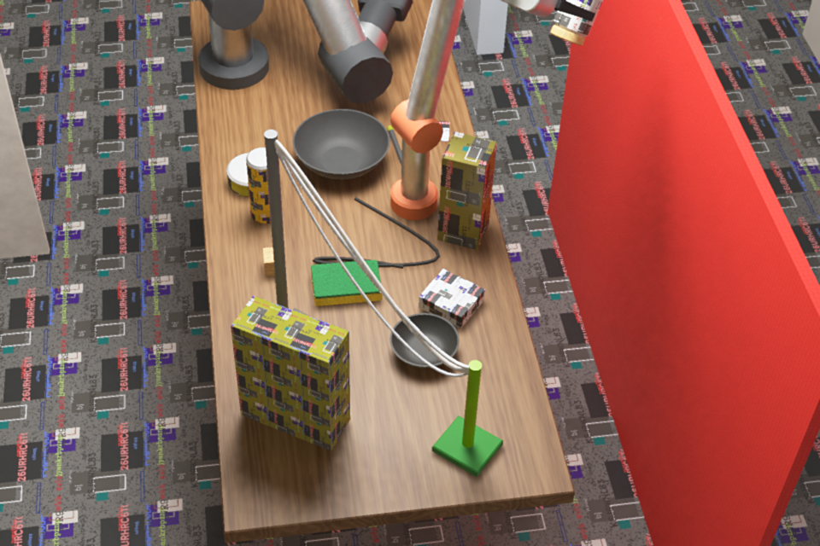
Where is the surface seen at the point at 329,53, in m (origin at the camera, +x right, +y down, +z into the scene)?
(-0.147, -0.400, 2.407)

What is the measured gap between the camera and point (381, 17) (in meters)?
2.459

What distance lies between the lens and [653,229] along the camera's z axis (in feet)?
8.145

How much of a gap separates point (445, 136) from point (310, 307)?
48.1 cm

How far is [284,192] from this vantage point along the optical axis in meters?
2.329

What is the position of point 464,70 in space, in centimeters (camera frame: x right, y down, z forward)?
(15.2, -57.0, 371.7)

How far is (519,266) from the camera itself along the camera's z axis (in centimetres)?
320.5

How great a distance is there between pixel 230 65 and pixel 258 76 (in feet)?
0.186

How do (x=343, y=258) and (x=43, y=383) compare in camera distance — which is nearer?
(x=343, y=258)

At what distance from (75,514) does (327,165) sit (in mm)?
931

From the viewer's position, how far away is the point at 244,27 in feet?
7.978

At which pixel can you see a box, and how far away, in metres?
(465, 190), 2.153 metres

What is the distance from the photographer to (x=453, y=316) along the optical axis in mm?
2111

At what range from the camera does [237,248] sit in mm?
2232

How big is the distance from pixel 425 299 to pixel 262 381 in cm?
34.4

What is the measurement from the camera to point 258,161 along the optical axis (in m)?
2.183

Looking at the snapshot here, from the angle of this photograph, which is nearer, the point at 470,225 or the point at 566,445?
the point at 470,225

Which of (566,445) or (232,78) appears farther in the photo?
(566,445)
